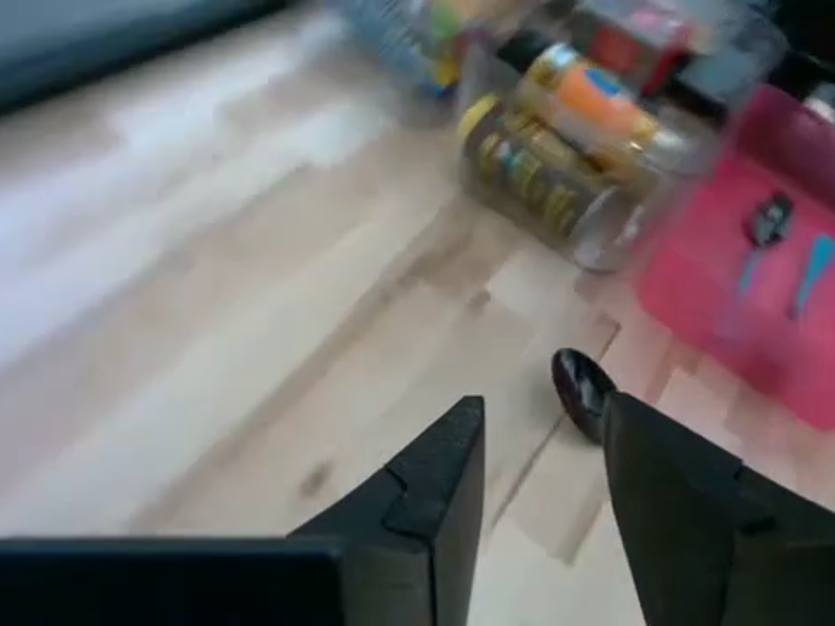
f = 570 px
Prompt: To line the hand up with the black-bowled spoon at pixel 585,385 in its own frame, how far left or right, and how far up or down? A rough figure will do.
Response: 4 centimetres to the right; 9 centimetres down.

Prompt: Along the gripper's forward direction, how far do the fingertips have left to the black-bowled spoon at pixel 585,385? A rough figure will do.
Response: 19 centimetres.

